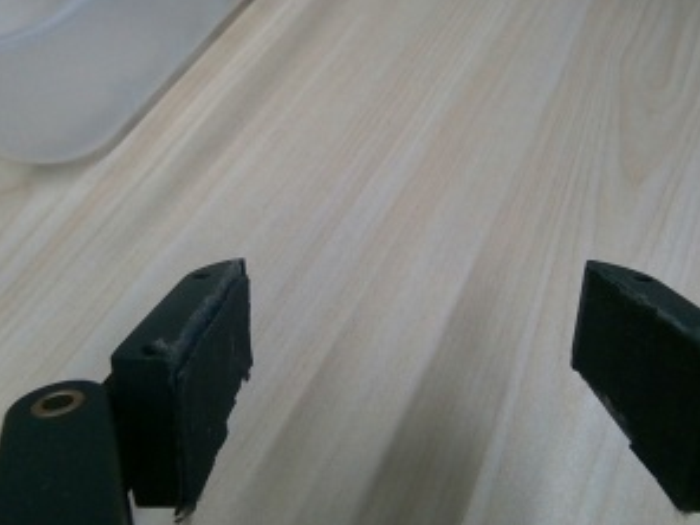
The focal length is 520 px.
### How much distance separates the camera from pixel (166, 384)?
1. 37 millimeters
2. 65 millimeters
2

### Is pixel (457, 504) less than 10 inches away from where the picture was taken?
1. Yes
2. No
1

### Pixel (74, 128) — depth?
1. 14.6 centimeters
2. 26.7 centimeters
1

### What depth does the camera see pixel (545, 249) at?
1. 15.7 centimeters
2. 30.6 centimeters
1

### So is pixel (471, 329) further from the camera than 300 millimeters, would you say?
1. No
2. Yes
1

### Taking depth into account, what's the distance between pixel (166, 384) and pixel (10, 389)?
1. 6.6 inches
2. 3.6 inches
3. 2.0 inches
2

